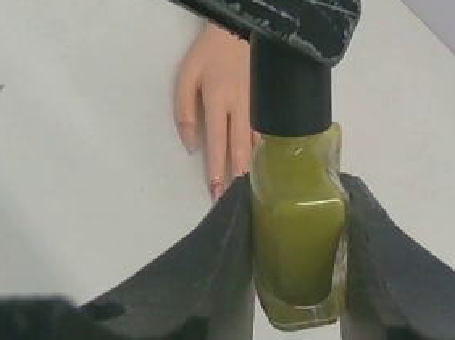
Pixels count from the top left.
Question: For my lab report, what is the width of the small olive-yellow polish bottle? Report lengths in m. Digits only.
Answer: 0.016

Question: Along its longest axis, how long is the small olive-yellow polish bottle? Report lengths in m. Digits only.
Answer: 0.052

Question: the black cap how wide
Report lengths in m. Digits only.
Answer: 0.015

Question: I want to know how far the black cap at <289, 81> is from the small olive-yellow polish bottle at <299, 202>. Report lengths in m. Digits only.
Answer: 0.022

